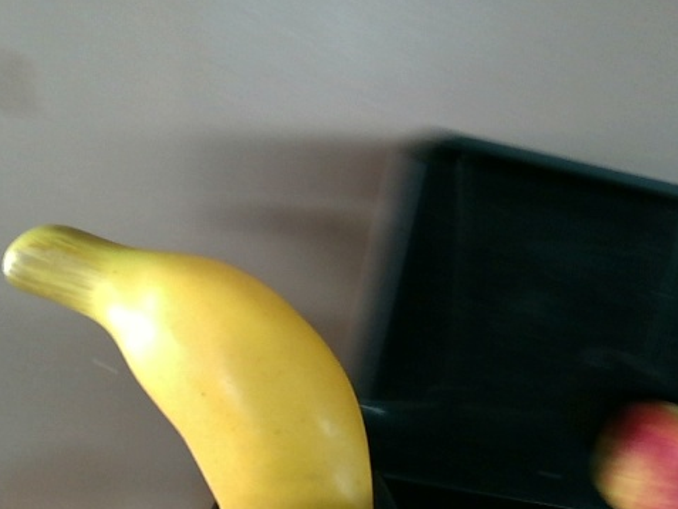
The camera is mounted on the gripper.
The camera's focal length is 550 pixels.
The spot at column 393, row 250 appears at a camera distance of 31.7 centimetres.
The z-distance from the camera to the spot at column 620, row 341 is 33.0 centimetres.
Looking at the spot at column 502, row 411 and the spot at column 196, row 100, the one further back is the spot at column 502, row 411.
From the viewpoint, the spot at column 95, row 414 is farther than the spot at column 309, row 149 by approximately 5.2 centimetres.
